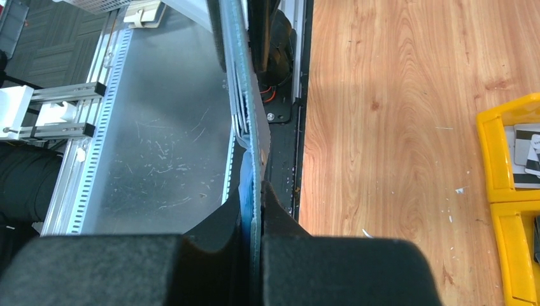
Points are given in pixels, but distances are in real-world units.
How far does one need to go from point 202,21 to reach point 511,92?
45.4 cm

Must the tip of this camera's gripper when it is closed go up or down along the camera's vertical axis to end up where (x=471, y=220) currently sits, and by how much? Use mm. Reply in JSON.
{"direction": "down", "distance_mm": 72}

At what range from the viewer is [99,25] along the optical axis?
2.248 metres

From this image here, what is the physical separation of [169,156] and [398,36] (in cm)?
48.5

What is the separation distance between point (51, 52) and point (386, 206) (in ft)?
9.926

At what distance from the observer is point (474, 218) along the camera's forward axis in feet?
1.178

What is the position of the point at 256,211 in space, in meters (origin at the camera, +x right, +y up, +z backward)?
(-0.003, -0.020, -0.090)

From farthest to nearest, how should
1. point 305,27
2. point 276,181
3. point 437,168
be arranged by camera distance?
point 305,27 → point 276,181 → point 437,168

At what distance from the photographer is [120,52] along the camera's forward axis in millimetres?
713

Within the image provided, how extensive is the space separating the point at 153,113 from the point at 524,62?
2.176ft

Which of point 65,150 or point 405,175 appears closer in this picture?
point 405,175

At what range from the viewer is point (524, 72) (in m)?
0.389

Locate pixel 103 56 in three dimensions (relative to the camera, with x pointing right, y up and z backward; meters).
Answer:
(-0.444, 0.257, -0.735)

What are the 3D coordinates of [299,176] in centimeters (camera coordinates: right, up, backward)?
(5.4, -4.2, -46.1)

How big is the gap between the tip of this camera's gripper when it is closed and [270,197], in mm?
34

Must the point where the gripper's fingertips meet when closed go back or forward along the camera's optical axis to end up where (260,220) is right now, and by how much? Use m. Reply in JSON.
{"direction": "back", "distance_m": 0.059}

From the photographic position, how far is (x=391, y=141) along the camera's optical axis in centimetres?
42.3

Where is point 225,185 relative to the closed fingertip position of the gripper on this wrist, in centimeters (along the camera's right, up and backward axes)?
(-7.1, -4.1, -34.7)

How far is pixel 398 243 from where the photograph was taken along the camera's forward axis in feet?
0.109

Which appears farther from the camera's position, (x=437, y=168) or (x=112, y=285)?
(x=437, y=168)

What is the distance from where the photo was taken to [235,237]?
7.7 cm

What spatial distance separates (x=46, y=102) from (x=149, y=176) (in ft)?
1.501

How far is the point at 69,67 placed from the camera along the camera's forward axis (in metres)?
2.211

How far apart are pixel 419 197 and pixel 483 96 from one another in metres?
0.177

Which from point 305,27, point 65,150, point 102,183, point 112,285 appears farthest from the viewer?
point 65,150

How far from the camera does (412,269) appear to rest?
0.031 metres

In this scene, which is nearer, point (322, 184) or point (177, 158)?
point (322, 184)
